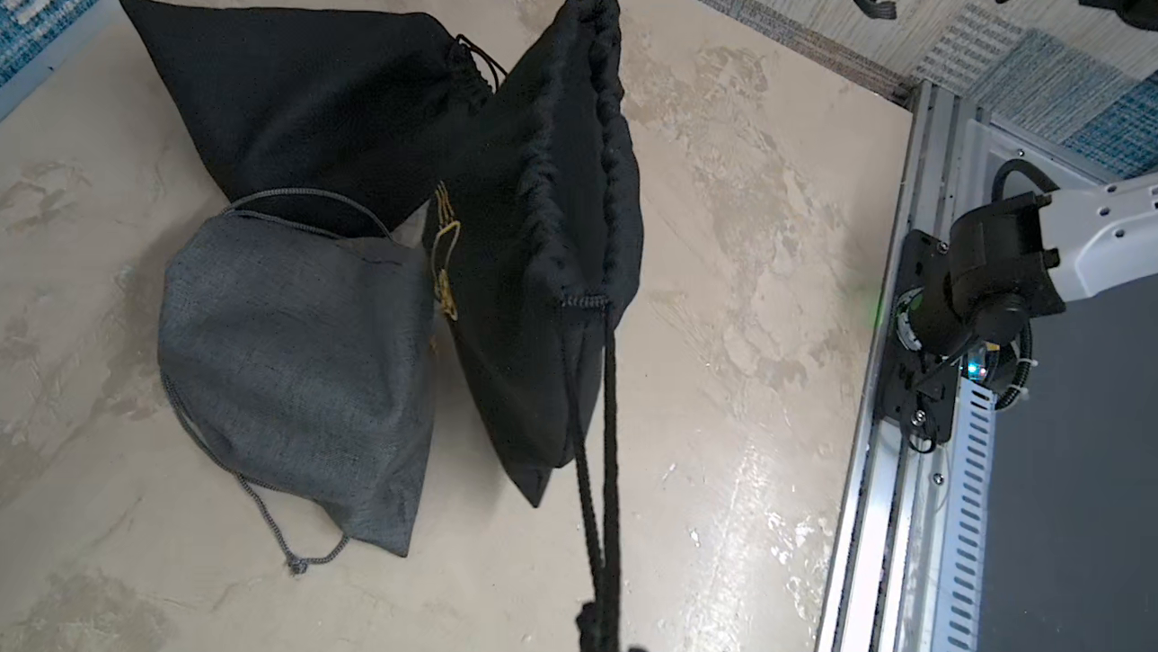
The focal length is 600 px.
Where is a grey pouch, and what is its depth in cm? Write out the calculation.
Position in the image: (296, 313)
Edges: (162, 379), (429, 382)
Apparent size = √((429 - 162)² + (382 - 379)²) = 267 px
True size ≈ 16.8 cm
Depth = focal length × true size / apparent size = 600 × 16.8 / 267 = 37.8 cm
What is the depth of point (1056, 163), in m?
0.701
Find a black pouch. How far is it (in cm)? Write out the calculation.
Position in the image: (307, 95)
Edges: (296, 185), (306, 10)
Apparent size = √((306 - 296)² + (185 - 10)²) = 175 px
True size ≈ 12.3 cm
Depth = focal length × true size / apparent size = 600 × 12.3 / 175 = 42.2 cm
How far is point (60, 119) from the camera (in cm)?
45.9
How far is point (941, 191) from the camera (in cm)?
64.4
